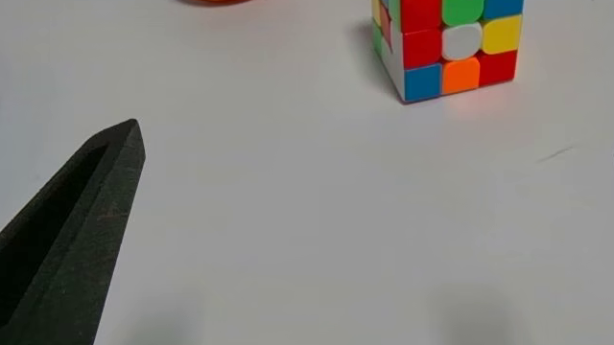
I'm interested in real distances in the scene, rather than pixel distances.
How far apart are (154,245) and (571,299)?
156mm

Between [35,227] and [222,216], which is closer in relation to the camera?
[35,227]

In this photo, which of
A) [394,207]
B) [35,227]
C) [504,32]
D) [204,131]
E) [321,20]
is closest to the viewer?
[35,227]

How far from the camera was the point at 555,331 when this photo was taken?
0.650 ft

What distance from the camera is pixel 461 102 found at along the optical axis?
28.7 cm

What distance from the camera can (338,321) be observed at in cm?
21.3

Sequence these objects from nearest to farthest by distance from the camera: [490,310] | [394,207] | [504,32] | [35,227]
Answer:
1. [35,227]
2. [490,310]
3. [394,207]
4. [504,32]

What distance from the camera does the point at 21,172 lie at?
29.4 cm

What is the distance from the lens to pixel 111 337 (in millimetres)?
221

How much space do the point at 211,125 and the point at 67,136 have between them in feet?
0.239

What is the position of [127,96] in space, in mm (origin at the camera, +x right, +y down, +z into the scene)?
(-94, -40, 327)

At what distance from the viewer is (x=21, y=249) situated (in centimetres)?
8.7

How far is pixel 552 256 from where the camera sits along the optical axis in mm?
219

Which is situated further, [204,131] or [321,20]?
[321,20]

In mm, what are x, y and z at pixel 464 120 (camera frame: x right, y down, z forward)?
(71, -24, 278)

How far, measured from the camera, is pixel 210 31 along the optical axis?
0.364 meters

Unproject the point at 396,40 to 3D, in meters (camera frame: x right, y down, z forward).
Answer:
(0.040, -0.058, 0.274)

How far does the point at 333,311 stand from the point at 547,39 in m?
0.190

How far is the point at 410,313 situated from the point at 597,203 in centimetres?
8.7

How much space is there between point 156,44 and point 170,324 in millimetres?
193

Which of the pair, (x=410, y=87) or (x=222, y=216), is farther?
(x=410, y=87)

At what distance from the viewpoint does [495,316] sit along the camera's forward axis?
0.674 feet

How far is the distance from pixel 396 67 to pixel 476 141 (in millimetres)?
50
